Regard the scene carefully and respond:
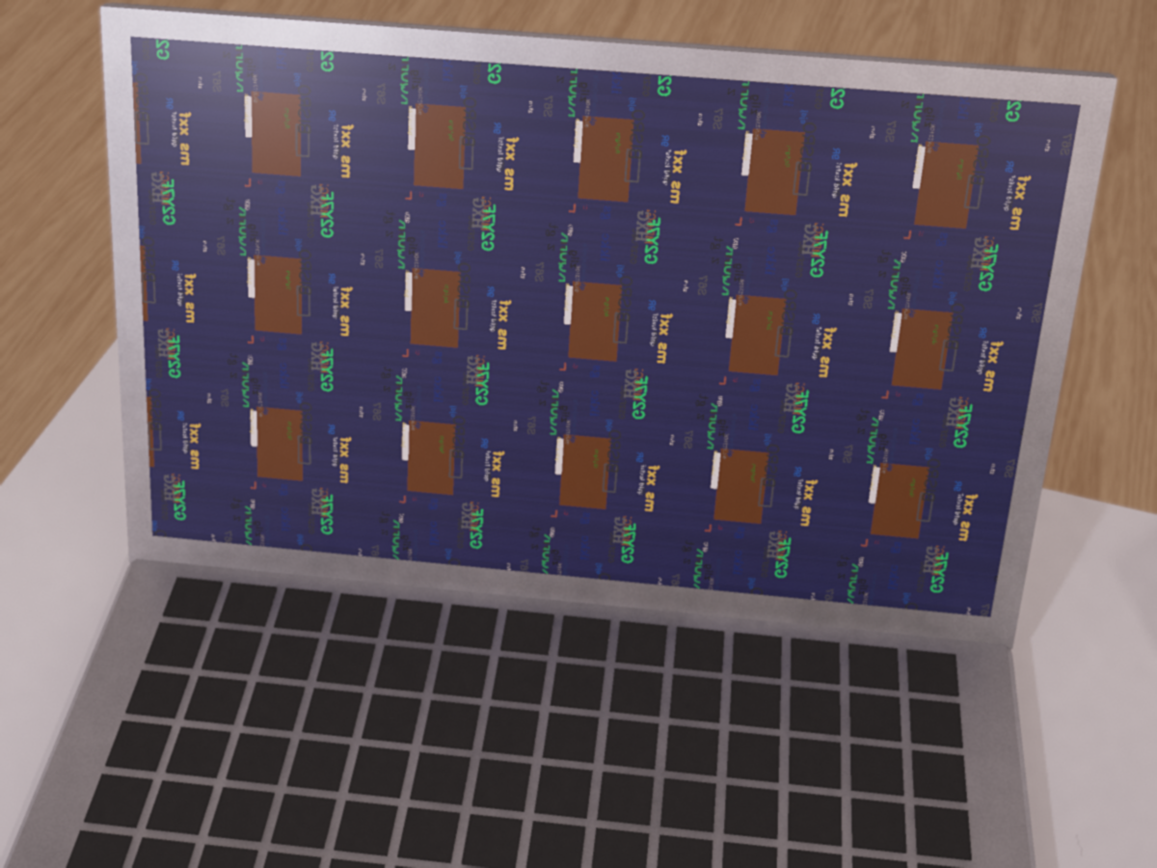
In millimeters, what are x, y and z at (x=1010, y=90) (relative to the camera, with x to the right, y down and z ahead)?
(126, -100, 421)

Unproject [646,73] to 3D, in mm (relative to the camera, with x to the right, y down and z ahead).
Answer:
(20, -107, 428)

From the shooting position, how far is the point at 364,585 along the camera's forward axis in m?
0.49

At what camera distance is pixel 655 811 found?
1.432 feet

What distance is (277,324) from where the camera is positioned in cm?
46.6

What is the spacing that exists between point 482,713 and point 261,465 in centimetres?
11.1

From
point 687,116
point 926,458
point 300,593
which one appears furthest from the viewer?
point 300,593

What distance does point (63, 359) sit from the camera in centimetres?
194.0

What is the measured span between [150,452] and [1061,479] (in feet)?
4.99

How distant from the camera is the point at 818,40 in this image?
2498 millimetres

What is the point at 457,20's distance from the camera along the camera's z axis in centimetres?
253.1

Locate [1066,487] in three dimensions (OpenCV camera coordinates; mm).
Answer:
(608, 67, 1801)

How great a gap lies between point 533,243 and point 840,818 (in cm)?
19.8

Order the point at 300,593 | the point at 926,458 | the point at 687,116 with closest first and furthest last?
the point at 687,116 → the point at 926,458 → the point at 300,593

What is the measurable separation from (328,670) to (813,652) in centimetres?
15.8

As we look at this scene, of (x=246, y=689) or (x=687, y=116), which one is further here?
(x=246, y=689)

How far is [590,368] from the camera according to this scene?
46.1 cm

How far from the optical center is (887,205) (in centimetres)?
43.5

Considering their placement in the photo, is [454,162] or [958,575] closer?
[454,162]

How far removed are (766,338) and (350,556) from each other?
15.9cm

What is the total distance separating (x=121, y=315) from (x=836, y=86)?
0.24 metres

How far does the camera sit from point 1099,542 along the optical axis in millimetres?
525
